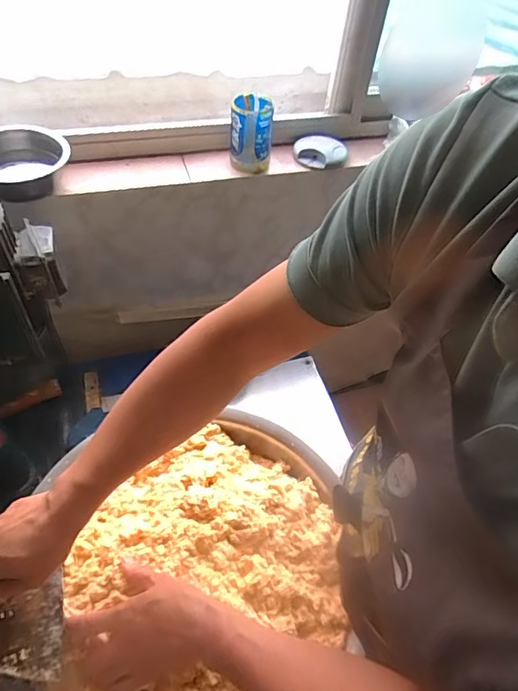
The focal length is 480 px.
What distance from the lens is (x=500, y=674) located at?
26.4 cm

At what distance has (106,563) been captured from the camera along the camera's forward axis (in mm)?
566

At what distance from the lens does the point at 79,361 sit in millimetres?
1178

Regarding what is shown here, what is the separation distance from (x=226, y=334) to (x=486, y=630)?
29.0cm

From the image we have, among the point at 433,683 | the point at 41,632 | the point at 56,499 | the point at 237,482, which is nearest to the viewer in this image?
the point at 433,683

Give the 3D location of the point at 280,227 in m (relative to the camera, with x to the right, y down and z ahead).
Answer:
(0.051, -0.278, 1.127)

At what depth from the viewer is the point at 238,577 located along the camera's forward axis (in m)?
0.571

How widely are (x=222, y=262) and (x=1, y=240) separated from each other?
1.749 ft

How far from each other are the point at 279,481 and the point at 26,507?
1.042ft

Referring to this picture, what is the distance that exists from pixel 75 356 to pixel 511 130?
1.085 meters

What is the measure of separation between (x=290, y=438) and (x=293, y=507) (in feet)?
0.360

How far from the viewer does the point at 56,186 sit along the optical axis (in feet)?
2.985

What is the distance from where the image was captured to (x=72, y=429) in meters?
1.013

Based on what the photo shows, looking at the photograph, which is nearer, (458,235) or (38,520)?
(458,235)

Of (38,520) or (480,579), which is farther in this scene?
(38,520)

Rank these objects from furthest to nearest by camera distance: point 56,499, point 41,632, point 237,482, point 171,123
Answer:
point 171,123 → point 237,482 → point 41,632 → point 56,499

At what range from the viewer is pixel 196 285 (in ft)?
3.879

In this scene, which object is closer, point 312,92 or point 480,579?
point 480,579

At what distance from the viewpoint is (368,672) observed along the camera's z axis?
0.391 meters

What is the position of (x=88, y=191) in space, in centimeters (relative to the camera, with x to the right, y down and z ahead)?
(-32.8, -29.7, 91.9)

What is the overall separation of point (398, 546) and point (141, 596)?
0.286 meters

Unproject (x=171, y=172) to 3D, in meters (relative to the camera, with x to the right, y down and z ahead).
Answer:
(-0.181, -0.358, 0.987)

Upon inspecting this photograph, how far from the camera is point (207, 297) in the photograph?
1222 millimetres
